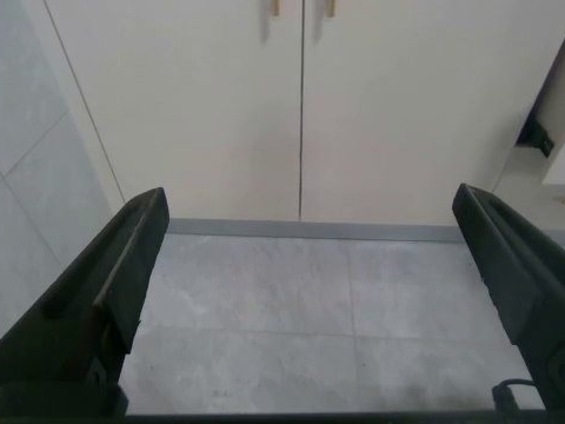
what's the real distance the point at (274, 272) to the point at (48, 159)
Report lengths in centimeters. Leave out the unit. 55.8
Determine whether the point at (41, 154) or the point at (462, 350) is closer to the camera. point at (41, 154)
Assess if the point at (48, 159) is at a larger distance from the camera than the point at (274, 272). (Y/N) N
